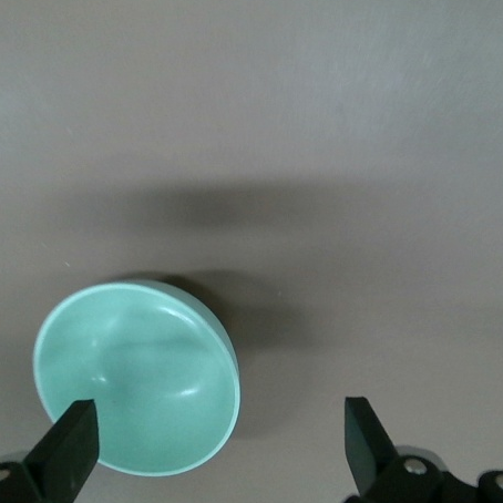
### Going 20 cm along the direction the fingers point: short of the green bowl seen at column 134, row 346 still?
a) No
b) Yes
a

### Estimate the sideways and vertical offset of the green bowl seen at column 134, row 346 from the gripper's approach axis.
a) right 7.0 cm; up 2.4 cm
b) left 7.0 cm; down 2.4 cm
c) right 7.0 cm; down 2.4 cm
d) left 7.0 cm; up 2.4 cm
b

